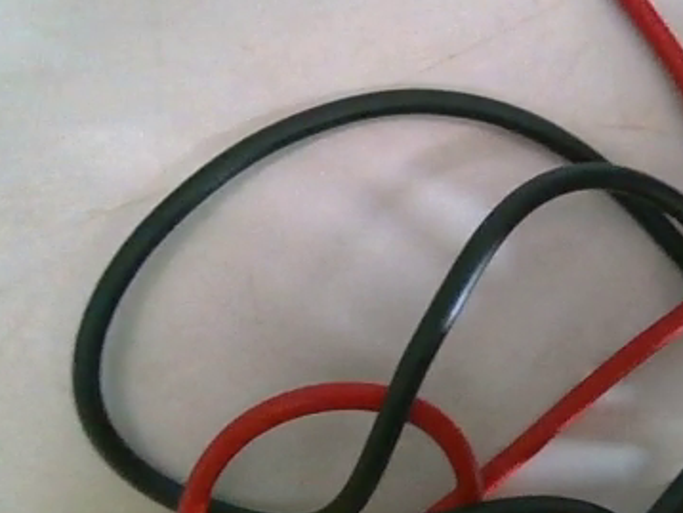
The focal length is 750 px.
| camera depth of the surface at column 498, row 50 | 9.7 centimeters |
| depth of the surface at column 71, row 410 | 9.6 centimeters |
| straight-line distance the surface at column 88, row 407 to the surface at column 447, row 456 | 4.4 centimeters |
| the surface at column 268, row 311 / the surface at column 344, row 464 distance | 2.2 centimeters |
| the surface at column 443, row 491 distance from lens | 9.6 centimeters |
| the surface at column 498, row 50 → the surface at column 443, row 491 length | 5.8 centimeters |
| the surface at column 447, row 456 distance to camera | 9.3 centimeters |
